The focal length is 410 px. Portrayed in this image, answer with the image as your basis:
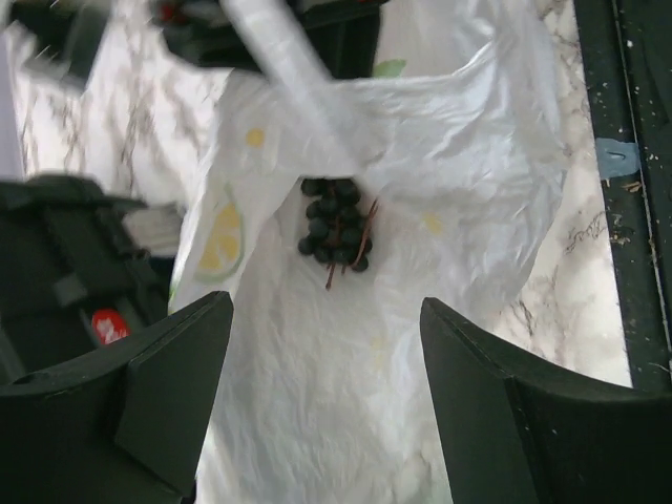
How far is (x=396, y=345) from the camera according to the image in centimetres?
38.9

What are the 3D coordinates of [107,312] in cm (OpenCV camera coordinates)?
(-19.4, 4.7, 34.3)

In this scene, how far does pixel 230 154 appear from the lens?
202 mm

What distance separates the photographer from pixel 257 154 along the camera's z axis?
0.220 meters

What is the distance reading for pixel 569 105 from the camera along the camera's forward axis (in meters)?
0.328

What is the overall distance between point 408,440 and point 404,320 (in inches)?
4.49

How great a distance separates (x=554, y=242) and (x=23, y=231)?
0.443 meters

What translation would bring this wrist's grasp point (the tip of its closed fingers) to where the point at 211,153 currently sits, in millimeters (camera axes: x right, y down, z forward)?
(-52, -66, 38)

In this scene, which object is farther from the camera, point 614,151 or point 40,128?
point 40,128

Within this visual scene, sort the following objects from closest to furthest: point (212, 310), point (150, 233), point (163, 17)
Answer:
point (212, 310)
point (163, 17)
point (150, 233)

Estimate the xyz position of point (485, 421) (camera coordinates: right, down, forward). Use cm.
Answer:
(2.9, 3.3, 8.2)

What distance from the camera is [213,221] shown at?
0.668ft

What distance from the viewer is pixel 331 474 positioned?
418mm

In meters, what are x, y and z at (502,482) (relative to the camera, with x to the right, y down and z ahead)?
(0.030, 0.041, 0.075)

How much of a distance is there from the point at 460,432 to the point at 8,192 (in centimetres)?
40.6

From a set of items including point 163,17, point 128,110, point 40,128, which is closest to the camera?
point 163,17

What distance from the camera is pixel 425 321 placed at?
0.138 m

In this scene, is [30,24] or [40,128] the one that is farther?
[40,128]

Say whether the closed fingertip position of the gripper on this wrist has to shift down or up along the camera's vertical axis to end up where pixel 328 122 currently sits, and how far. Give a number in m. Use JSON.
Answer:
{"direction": "up", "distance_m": 0.072}

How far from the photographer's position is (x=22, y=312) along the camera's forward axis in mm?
297

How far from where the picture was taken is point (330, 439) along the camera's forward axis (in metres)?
0.418

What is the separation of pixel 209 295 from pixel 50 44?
110 mm

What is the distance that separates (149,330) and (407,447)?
1.138 feet

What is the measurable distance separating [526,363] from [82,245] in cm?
38.4

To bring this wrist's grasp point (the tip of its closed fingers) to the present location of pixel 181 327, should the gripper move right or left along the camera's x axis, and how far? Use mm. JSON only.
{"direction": "left", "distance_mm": 34}

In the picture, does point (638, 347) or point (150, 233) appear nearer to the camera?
point (638, 347)

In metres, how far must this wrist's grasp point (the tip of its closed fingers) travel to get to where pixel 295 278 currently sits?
0.282
